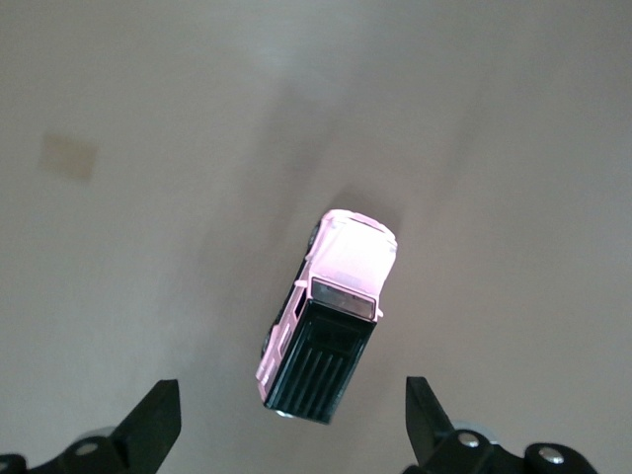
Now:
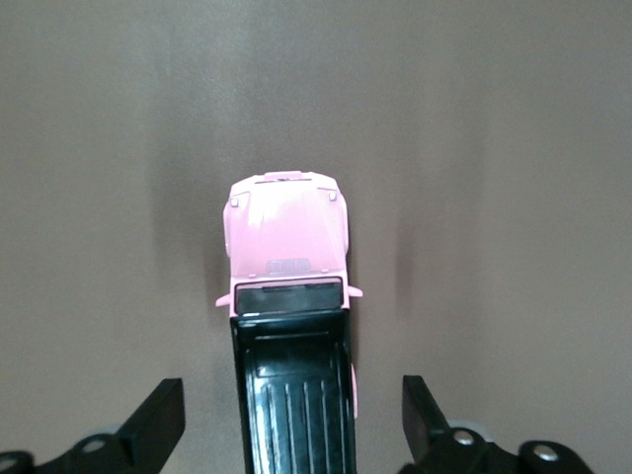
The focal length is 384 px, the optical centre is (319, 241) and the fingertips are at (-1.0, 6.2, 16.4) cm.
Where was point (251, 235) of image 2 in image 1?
[334, 251]
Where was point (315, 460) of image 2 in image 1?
[312, 401]
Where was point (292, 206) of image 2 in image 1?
[366, 244]
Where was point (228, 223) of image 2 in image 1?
[322, 236]
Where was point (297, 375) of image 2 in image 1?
[330, 349]
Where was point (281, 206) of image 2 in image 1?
[360, 242]
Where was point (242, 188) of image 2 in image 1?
[340, 216]
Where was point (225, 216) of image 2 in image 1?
[322, 229]
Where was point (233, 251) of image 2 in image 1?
[318, 255]
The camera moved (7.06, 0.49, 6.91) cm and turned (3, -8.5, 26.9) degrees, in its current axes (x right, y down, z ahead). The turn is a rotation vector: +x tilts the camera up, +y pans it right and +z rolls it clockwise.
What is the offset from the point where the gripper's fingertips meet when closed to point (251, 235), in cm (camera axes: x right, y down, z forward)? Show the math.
Same point in image 1: (334, 251)
Lens distortion: small
Without the rotation = (334, 251) rotated by (-3, 8.5, -26.9) degrees = (398, 249)
Parallax in x = 398 - 251 = 147 px
Pixels from centre = 398 - 319 = 79 px
Depth = (focal length · move right - pixels from centre · move ahead) / parallax = (384 · 7.06 - 79 · 6.91) / 147 = (2711.04 - 545.89) / 147 = 2165.15 / 147 = 14.7 cm
Right of the camera = (x - centre x) · depth / focal length = (251 - 319) · 14.7 / 384 = -2.6 cm
Down from the camera = (y - centre y) · depth / focal length = (235 - 241) · 14.7 / 384 = -0.2 cm
From the fingertips = (right, down, depth) - fingertips = (-2.6, -0.2, 14.7) - (-1.0, 6.2, 16.4) = (-1.6, -6.4, -1.7) cm
Would closing now pinch that exact spot? no
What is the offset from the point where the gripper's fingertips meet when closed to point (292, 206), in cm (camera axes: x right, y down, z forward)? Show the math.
Same point in image 1: (366, 244)
Lens distortion: small
Without the rotation = (366, 244) rotated by (-3, 8.5, -26.9) degrees = (424, 228)
Parallax in x = 424 - 292 = 132 px
Pixels from centre = 424 - 319 = 105 px
Depth = (focal length · move right - pixels from centre · move ahead) / parallax = (384 · 7.06 - 105 · 6.91) / 132 = (2711.04 - 725.55) / 132 = 1985.49 / 132 = 15.0 cm
Right of the camera = (x - centre x) · depth / focal length = (292 - 319) · 15.0 / 384 = -1.1 cm
Down from the camera = (y - centre y) · depth / focal length = (206 - 241) · 15.0 / 384 = -1.4 cm
From the fingertips = (right, down, depth) - fingertips = (-1.1, -1.4, 15.0) - (-1.0, 6.2, 16.4) = (-0.1, -7.6, -1.4) cm
Would closing now pinch that exact spot? no
